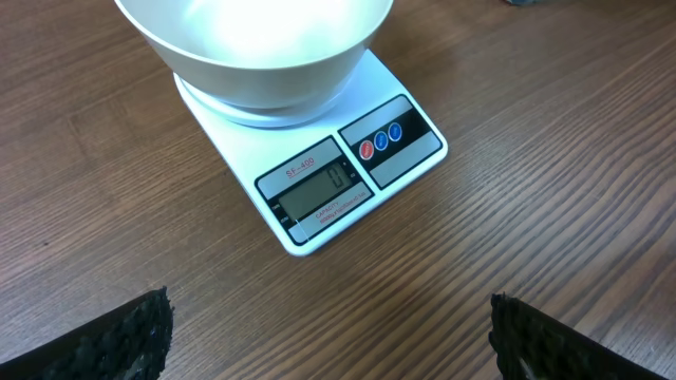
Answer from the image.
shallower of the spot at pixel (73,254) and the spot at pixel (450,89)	The spot at pixel (73,254)
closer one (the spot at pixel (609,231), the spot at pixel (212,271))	The spot at pixel (212,271)
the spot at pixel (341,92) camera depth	26.3 cm
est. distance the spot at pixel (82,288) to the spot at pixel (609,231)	39.7 cm
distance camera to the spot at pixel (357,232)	25.5 cm
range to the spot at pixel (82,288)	21.9 cm
